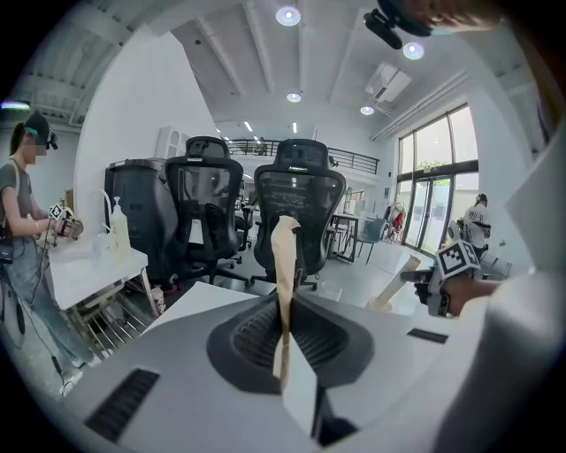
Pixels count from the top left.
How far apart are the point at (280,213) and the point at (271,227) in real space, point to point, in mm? ~110 mm
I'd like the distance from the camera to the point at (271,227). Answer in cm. ~84.9 cm
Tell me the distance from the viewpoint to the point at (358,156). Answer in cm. ~506.2 cm
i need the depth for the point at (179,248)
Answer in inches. ~30.1 in
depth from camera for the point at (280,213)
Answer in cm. ~81.3 cm
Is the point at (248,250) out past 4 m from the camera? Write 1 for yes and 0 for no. 0
